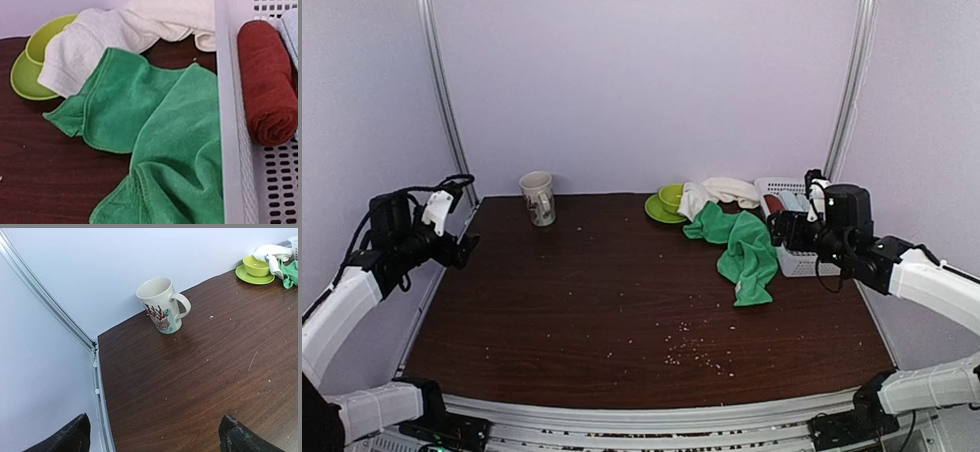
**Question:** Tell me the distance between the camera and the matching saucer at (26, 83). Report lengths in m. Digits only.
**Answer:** 0.479

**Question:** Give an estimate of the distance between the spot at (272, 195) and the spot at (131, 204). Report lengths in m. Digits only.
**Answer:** 0.146

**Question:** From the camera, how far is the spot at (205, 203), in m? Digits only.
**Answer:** 0.287

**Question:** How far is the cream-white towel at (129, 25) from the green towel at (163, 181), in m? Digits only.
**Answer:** 0.254

